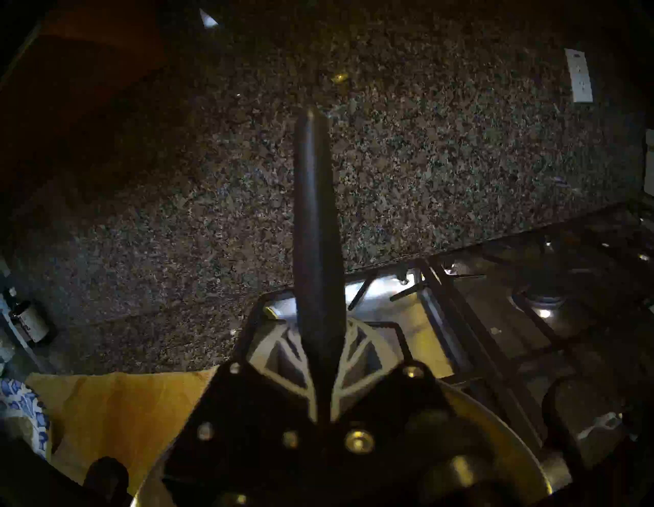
Tell me the distance from the viewpoint to the dark spoon handle at pixel <314, 219>. A rough figure will do. Answer: 102 millimetres.
Does the camera see the spot at <259, 207> at a greater distance than the spot at <128, 319>? (yes/no) Answer: No.
Estimate the distance from the camera to the spot at <218, 351>. A rough figure will do. Answer: 396 millimetres.
What's the distance from my viewpoint to the spot at <424, 52>? A rough figure will do. Answer: 345 millimetres.
Give the 3D distance separating the spot at <128, 319> and the dark spoon handle at pixel <314, 219>. A rough figure will do. Answer: 705 millimetres.
How much depth separates the spot at <395, 383> from the spot at <256, 160>? A rough figure will do. Answer: 349 millimetres.
